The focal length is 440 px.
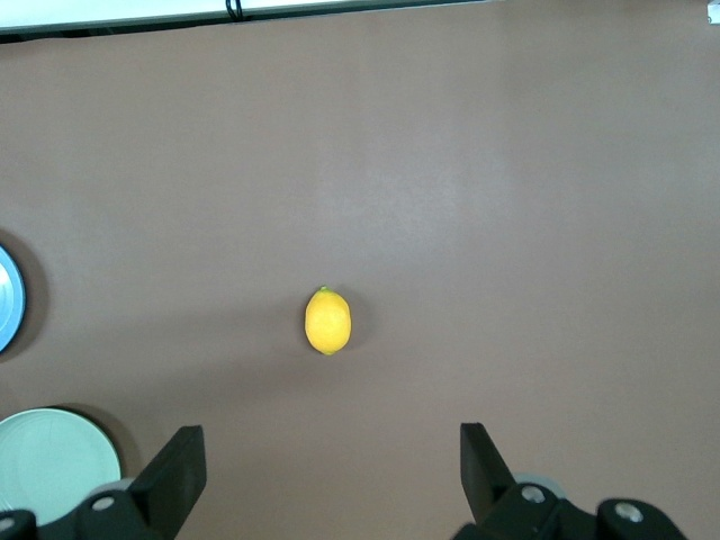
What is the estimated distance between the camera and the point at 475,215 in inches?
24.32

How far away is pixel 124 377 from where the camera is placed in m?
0.61

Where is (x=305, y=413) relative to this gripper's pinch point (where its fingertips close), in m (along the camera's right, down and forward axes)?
(-0.072, 0.145, 0.465)

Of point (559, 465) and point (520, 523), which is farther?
point (559, 465)

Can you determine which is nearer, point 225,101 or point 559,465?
point 225,101

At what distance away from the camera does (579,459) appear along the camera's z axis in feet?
2.13

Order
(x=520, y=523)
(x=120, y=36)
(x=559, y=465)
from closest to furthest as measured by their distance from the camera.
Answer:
(x=520, y=523) → (x=120, y=36) → (x=559, y=465)

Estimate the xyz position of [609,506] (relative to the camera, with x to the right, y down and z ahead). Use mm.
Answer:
(56, 54, 99)

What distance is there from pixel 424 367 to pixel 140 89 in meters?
0.55

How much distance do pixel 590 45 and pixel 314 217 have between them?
45.8 centimetres

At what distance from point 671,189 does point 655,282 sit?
0.14 metres

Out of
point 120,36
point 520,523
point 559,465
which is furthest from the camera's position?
point 559,465

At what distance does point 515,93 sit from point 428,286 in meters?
0.30

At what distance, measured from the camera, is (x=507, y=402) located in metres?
0.64

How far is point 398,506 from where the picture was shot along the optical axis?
0.64 m

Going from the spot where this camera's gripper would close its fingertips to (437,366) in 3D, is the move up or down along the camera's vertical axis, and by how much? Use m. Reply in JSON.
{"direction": "down", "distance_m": 0.077}

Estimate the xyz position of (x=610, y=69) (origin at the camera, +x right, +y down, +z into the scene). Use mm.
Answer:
(350, -287, 610)

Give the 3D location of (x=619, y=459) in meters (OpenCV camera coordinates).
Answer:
(0.388, 0.284, 0.651)

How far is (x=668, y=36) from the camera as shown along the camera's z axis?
0.61 m

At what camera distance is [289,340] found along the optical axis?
62.1 cm

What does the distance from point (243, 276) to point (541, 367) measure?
0.45 meters

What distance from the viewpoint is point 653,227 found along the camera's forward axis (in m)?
0.63

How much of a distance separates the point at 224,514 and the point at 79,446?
0.23 m

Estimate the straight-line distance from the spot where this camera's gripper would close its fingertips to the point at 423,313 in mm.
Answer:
472

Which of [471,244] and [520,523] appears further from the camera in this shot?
[471,244]

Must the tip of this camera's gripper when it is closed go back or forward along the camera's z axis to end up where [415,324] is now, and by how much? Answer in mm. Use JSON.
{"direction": "forward", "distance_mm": 462}

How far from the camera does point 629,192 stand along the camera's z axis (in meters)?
0.62
